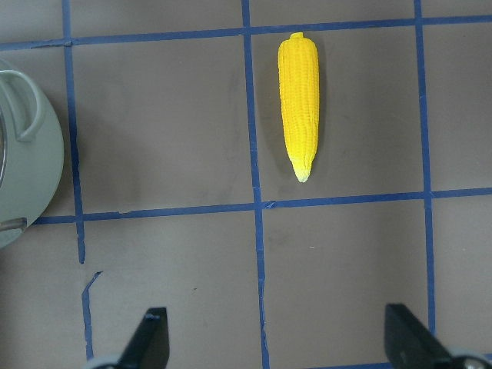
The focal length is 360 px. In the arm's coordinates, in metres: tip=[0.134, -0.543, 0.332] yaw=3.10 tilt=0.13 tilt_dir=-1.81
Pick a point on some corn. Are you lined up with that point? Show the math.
Corn: at (297, 54)
Spot straight below the gripper: (252, 234)
Offset right in the picture ≈ 0.059 m
Offset up in the picture ≈ 0.228 m
Picture right, in the arm's axes = (cos(yaw), sin(yaw)) = (cos(3.10), sin(3.10)) = (-0.999, 0.042)
Picture up, in the arm's axes = (-sin(yaw), cos(yaw)) = (-0.042, -0.999)
Move = offset right × picture right + offset up × picture up = 0.059 × (-0.999, 0.042) + 0.228 × (-0.042, -0.999) = (-0.069, -0.225) m
Target = tip + move = (0.134, -0.543) + (-0.069, -0.225) = (0.065, -0.768) m
Length of the move = √((-0.069)² + (-0.225)²) = 0.235 m
Lined up (within 0.02 m)? 0.235 ≥ 0.02, so no
